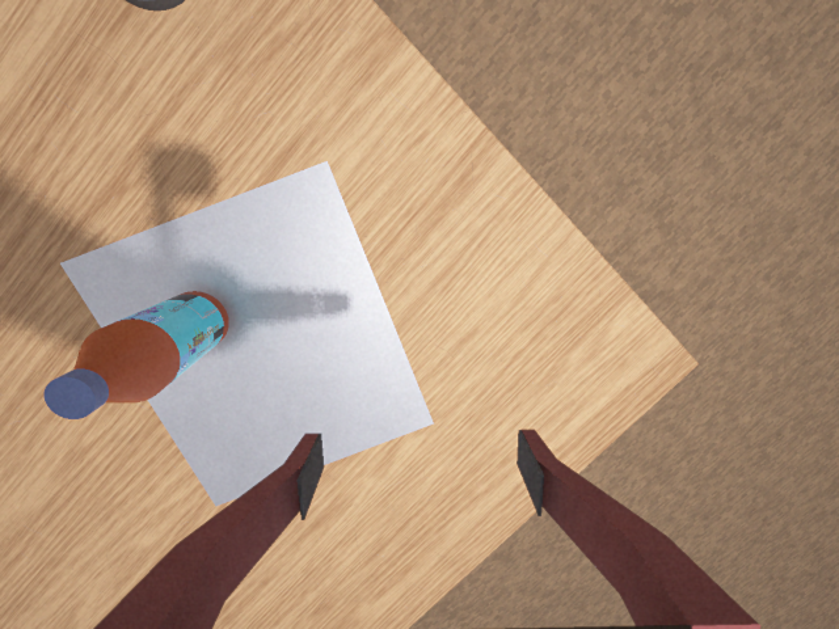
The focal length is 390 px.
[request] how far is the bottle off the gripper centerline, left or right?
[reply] Left 20.6 cm
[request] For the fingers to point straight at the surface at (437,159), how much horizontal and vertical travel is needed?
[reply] Right 2.0 cm; up 14.9 cm
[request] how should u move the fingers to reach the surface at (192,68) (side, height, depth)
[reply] Left 21.0 cm; up 22.4 cm; forward 27.3 cm
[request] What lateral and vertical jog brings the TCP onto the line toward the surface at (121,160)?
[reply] Left 28.7 cm; up 14.3 cm
